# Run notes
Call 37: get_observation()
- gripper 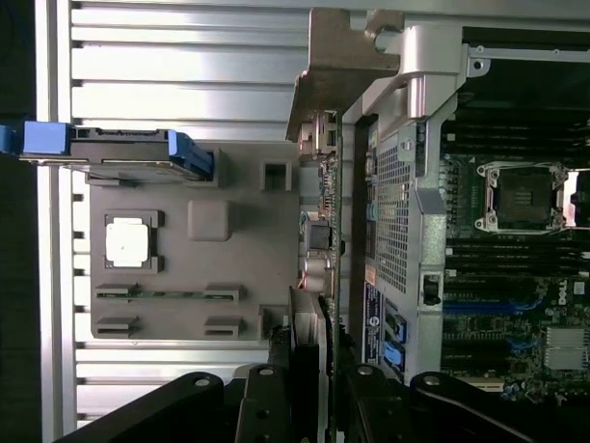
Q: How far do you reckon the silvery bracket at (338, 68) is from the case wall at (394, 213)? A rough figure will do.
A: 21 cm
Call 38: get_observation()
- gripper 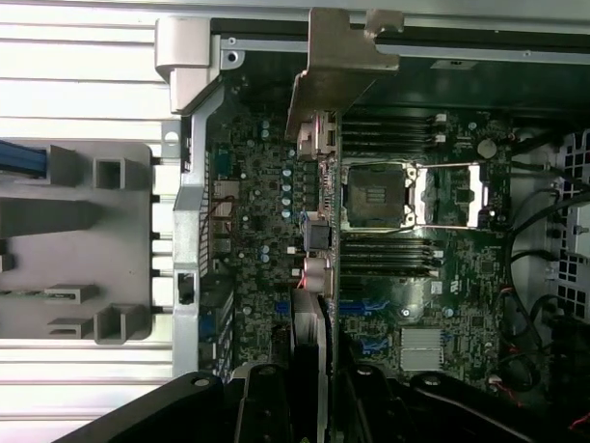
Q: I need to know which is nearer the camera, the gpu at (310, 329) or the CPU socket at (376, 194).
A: The gpu
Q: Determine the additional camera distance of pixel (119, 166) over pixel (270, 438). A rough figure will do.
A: 30 cm
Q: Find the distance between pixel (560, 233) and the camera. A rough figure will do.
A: 40 cm
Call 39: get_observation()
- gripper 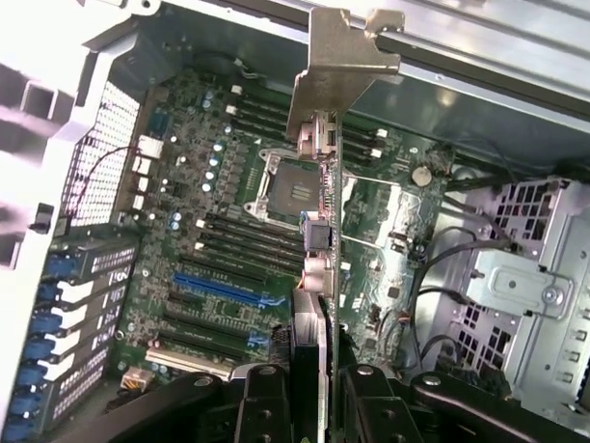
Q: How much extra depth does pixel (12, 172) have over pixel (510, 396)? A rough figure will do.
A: 8 cm
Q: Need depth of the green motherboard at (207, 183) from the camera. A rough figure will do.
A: 38 cm
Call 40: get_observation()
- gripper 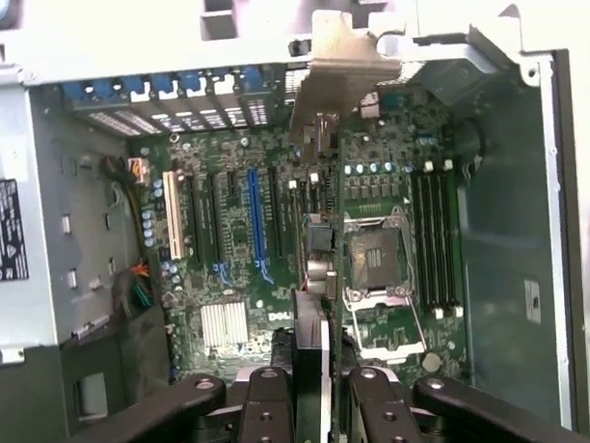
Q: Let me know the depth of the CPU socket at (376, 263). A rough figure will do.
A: 39 cm
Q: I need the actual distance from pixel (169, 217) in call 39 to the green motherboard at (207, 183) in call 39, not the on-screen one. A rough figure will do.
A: 5 cm
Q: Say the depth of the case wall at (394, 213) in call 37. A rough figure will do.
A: 30 cm
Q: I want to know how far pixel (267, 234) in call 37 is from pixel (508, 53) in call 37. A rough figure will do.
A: 26 cm
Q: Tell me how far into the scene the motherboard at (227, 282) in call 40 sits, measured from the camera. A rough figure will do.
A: 37 cm
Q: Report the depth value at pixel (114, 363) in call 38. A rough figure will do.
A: 40 cm
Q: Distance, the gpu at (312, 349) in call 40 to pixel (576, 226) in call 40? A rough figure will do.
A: 22 cm
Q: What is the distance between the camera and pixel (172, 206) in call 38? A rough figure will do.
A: 40 cm
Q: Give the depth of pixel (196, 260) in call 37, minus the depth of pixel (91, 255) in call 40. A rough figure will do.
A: 11 cm
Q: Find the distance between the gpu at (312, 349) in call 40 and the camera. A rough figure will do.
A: 12 cm
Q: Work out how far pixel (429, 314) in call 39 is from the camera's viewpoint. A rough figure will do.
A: 41 cm
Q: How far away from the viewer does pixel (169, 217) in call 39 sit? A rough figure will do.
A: 38 cm
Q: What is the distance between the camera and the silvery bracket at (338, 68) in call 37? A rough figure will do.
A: 10 cm
